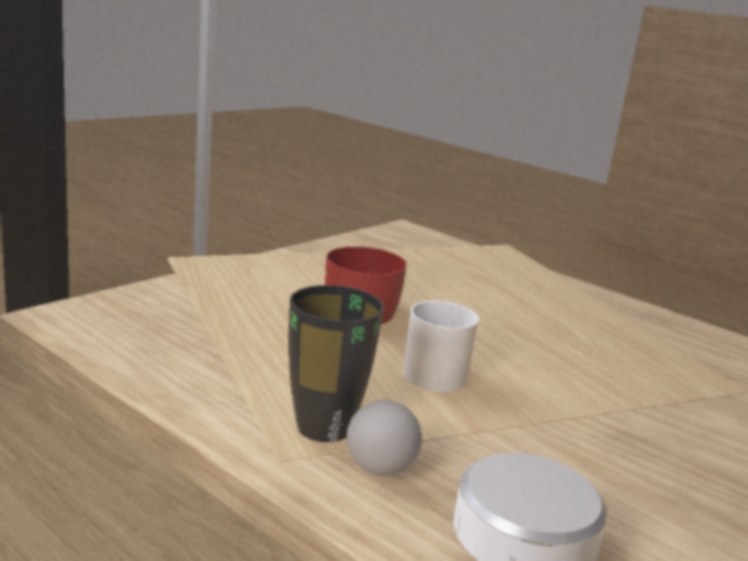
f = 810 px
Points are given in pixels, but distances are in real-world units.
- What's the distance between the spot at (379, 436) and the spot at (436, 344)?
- Approximately 14.2cm
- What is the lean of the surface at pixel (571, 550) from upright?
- Approximately 1 degree
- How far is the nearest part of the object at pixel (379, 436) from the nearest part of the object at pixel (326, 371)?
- Approximately 1.1cm
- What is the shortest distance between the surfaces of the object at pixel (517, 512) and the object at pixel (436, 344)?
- Approximately 13.4cm
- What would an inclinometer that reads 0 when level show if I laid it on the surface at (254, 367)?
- Approximately 0 degrees
